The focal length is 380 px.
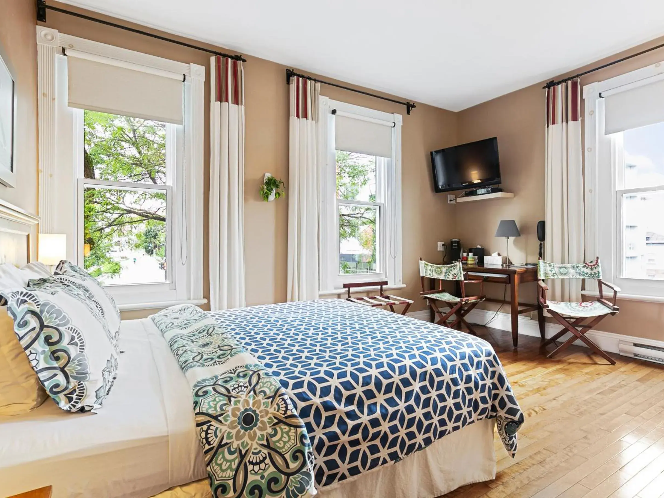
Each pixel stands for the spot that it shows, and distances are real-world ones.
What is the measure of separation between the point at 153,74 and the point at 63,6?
70cm

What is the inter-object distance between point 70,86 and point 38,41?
0.33 m

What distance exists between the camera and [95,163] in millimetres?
3015

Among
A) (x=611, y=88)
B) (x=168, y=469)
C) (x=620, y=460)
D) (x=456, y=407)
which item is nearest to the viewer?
(x=168, y=469)

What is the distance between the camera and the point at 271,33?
10.6 feet

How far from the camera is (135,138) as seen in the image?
3.16 metres

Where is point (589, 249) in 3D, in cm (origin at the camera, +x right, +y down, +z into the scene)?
(250, 0, 370)

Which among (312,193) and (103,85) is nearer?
(103,85)

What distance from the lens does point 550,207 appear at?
3.91m

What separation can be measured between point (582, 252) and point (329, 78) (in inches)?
123

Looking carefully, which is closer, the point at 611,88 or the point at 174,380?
the point at 174,380

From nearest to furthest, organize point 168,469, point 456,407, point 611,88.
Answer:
point 168,469
point 456,407
point 611,88

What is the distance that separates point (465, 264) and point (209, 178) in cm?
305

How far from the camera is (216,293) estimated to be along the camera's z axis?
3.30 metres

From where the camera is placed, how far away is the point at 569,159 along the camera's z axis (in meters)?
3.81

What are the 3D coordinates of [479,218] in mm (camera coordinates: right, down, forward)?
(1866, -381, 4807)

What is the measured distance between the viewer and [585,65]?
3769mm

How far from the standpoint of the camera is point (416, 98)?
4690 millimetres

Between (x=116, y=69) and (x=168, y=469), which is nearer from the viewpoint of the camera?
(x=168, y=469)

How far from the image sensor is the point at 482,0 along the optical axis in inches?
109

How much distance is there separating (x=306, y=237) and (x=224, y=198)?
889 mm

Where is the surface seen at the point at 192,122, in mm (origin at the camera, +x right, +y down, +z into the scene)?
(-1199, -1089, 3272)

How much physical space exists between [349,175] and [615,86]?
8.71 feet
